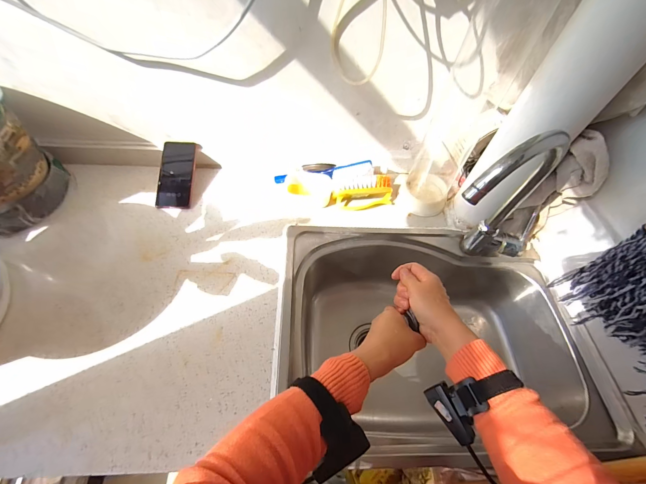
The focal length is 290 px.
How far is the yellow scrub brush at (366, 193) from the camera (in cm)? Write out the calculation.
Edges: (331, 198), (392, 189)
True size parallel to the image plane ≈ 14.3 cm
Apparent size = √((392 − 331)² + (198 − 189)²) = 62 px
Distance from the camera = focal length × true size / apparent size = 290 × 14.3 / 62 = 66.9 cm
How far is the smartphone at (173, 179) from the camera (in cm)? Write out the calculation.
Edges: (181, 141), (172, 208)
True size parallel to the image plane ≈ 15.3 cm
Apparent size = √((181 − 172)² + (208 − 141)²) = 68 px
Distance from the camera = focal length × true size / apparent size = 290 × 15.3 / 68 = 65.2 cm
